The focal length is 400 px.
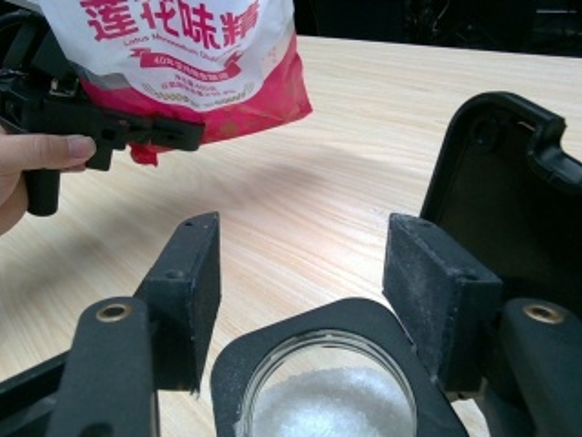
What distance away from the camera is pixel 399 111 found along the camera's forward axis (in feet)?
1.361

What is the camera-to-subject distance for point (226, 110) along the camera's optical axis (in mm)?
279

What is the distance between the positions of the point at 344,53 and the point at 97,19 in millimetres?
411

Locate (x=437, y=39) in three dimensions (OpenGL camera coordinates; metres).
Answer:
(0.637, 0.781, -1.750)

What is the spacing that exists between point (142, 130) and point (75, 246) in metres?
0.149

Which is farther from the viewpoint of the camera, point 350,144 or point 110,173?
point 110,173

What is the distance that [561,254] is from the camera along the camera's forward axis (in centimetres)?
9.5

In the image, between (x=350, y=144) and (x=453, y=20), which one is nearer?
(x=350, y=144)

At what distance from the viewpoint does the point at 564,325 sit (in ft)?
0.213

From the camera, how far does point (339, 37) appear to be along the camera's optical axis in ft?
4.794

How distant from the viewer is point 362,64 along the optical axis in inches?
20.42

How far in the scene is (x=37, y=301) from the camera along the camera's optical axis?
0.994 feet

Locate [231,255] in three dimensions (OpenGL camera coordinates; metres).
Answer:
(-0.046, -0.029, -0.303)

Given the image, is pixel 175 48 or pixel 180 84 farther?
pixel 180 84

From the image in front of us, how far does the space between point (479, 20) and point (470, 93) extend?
1.464 meters

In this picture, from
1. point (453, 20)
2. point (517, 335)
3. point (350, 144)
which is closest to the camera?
point (517, 335)

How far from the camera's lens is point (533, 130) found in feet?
0.320

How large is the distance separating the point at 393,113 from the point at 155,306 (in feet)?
1.272

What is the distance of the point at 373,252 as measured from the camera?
283 mm

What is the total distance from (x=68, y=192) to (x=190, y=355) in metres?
0.410

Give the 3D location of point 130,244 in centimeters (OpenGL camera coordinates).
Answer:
(-13.9, -2.3, -33.4)

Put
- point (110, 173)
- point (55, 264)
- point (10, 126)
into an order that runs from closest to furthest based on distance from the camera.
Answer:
1. point (10, 126)
2. point (55, 264)
3. point (110, 173)

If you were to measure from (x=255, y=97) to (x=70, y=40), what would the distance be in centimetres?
11.8
